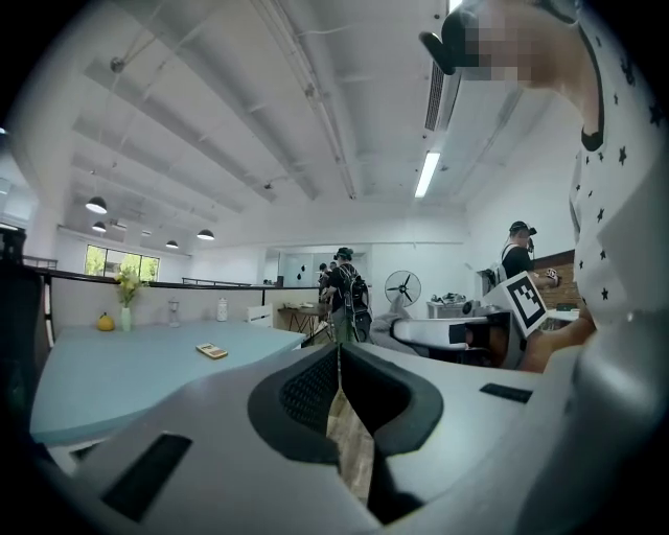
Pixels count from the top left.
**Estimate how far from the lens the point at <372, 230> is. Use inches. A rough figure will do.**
About 150 in from the camera.

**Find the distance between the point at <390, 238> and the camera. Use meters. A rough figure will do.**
Approximately 3.67 m.

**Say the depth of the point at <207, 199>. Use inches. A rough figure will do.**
Roughly 149 in from the viewpoint.

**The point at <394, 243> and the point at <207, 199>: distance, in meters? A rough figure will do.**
I'd say 5.48 m.

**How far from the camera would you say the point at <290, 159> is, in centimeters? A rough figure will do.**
It's roughly 296 cm from the lens.

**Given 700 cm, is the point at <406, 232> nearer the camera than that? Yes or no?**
yes

